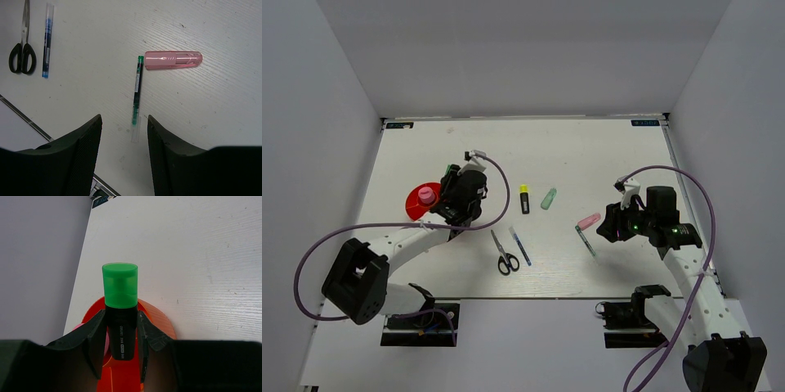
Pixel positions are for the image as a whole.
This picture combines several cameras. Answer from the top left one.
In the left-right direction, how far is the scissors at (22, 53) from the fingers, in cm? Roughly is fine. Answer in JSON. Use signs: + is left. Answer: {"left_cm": 22}
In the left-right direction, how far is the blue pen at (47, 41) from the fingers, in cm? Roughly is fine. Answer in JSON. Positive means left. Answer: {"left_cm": 16}
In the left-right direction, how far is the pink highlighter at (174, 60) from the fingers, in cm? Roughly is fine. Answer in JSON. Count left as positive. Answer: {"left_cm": -7}
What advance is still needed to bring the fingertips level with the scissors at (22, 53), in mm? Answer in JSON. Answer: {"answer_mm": 197}
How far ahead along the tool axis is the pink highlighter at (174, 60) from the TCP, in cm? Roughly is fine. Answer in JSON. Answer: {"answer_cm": 12}
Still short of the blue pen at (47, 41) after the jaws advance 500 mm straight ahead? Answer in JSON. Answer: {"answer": false}
